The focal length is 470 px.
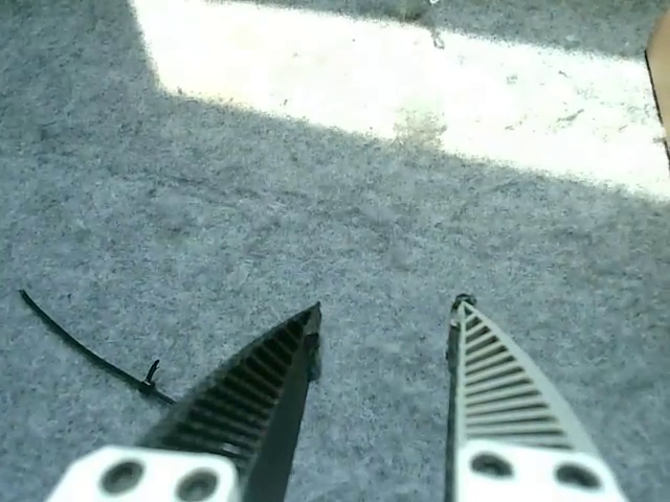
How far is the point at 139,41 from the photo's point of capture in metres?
0.251

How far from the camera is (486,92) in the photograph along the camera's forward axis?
225 mm

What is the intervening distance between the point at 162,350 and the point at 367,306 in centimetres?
8.8

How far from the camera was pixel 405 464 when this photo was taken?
177 millimetres

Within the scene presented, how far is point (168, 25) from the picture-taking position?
253mm

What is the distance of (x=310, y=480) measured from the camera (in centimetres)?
17.8

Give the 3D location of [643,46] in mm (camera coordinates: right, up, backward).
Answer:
(148, 98, -226)

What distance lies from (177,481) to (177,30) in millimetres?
242

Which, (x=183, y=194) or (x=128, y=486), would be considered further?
(x=183, y=194)

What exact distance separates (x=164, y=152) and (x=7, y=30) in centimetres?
13.0

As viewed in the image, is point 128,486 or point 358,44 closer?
point 128,486

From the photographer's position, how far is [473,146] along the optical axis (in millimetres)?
216

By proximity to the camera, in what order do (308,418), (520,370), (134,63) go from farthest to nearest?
(134,63) > (308,418) > (520,370)

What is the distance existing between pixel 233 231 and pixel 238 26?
4.53 inches

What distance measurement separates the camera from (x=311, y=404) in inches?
7.34

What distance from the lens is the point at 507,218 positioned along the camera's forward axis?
0.204 m

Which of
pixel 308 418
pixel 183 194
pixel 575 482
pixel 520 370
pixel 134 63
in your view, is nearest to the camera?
pixel 575 482

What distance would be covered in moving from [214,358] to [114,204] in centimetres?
8.9

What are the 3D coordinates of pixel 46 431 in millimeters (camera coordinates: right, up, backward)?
(-116, -73, -191)

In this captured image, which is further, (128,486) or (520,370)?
(520,370)

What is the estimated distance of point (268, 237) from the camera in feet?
0.689

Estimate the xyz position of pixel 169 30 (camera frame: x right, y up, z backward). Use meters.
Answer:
(-0.088, 0.117, -0.252)

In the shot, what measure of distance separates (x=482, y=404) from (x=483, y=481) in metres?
0.021
